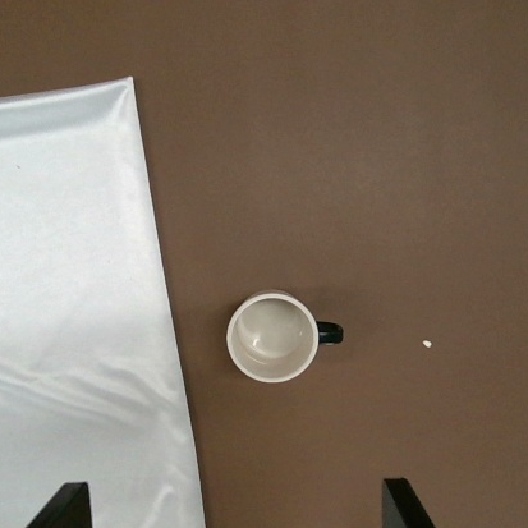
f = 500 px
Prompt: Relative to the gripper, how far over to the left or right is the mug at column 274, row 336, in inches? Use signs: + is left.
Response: -0.8

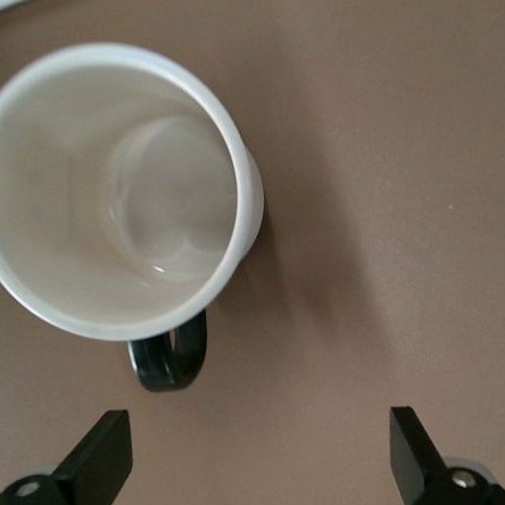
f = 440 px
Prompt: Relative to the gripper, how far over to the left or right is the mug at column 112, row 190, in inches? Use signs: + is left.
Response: 3.2

